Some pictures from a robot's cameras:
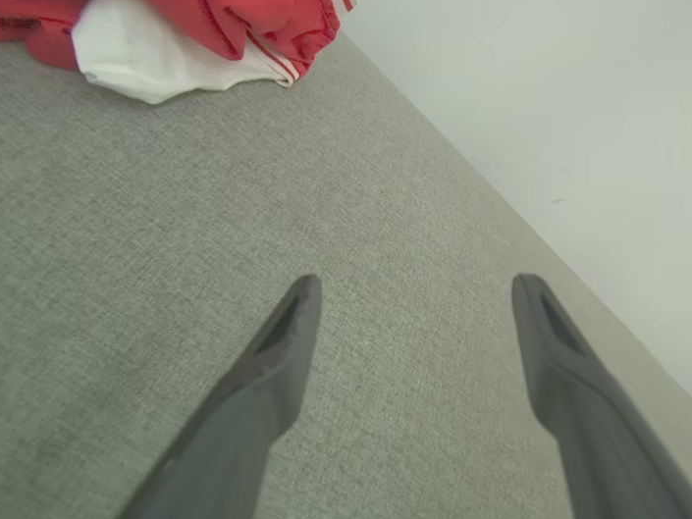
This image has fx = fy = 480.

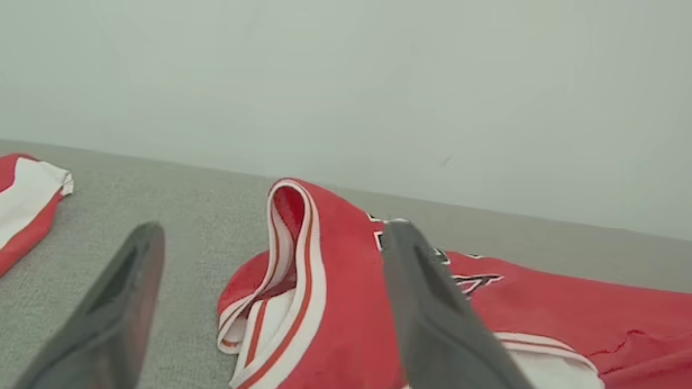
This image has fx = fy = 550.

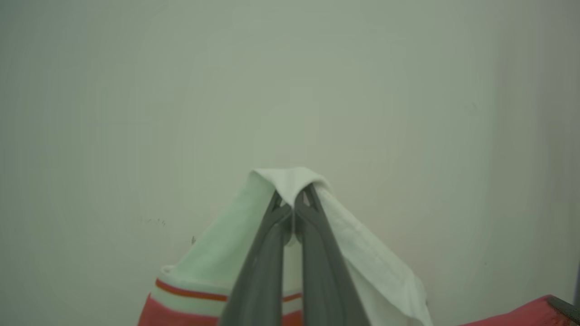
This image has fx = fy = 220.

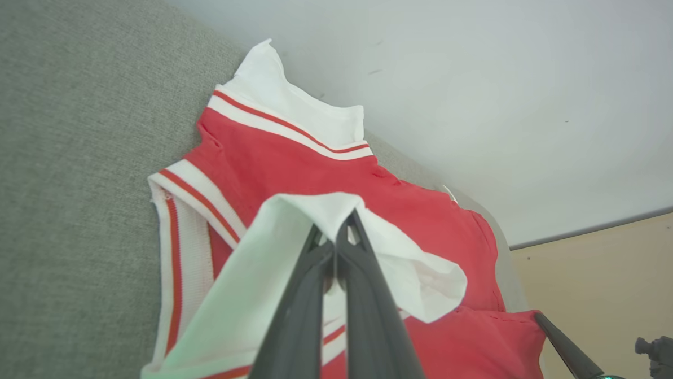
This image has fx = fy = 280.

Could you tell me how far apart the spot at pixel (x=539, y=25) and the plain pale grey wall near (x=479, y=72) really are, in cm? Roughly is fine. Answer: 10
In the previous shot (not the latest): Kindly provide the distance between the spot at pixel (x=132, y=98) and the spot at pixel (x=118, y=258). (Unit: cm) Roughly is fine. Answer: 15
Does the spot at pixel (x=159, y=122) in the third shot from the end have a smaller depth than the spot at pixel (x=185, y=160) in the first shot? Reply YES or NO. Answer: NO
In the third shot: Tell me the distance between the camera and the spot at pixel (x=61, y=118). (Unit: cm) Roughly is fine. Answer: 20
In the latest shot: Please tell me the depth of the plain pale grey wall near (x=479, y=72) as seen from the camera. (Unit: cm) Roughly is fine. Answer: 45
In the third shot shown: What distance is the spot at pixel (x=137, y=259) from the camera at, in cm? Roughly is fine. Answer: 20
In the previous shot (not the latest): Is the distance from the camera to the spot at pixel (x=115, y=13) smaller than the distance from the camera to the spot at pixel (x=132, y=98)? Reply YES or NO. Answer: NO
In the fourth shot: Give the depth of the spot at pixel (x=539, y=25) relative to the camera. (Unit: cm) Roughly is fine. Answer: 39
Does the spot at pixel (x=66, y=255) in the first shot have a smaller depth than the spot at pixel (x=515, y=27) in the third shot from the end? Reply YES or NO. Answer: YES
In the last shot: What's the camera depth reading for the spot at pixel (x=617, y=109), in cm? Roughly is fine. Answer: 54
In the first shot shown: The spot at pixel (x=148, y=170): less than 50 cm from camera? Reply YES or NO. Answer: YES
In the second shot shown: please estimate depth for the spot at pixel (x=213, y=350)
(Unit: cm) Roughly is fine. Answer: 27
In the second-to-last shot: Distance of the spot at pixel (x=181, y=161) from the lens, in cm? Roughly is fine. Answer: 22
